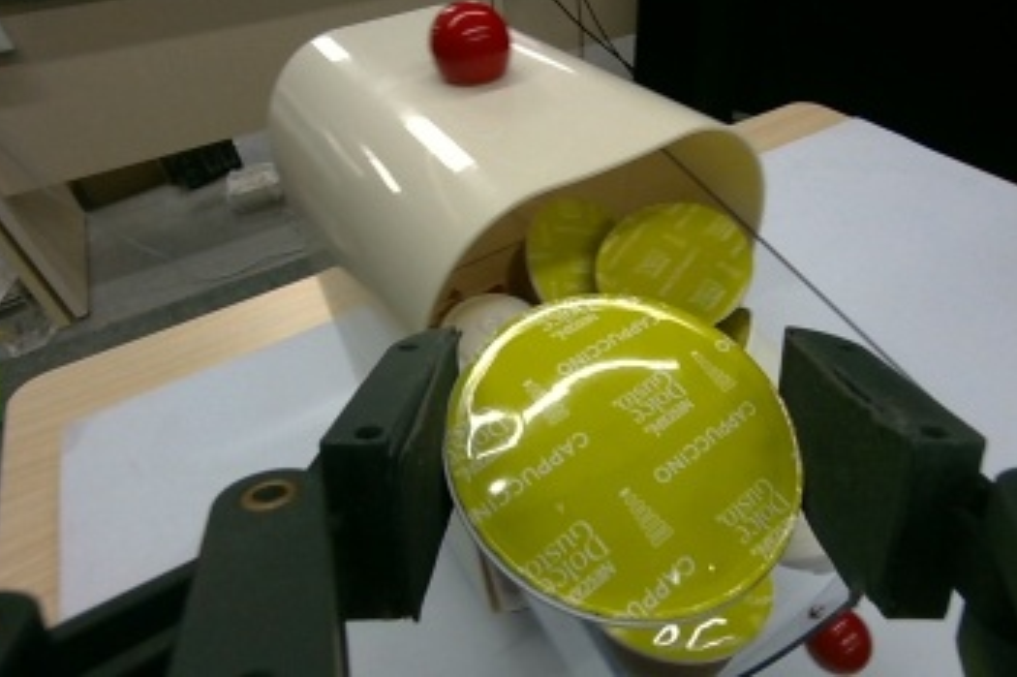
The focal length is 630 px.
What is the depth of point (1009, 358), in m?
0.39
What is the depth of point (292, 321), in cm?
45.8
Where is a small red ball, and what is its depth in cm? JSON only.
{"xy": [469, 42], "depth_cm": 19.1}
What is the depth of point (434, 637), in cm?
28.0
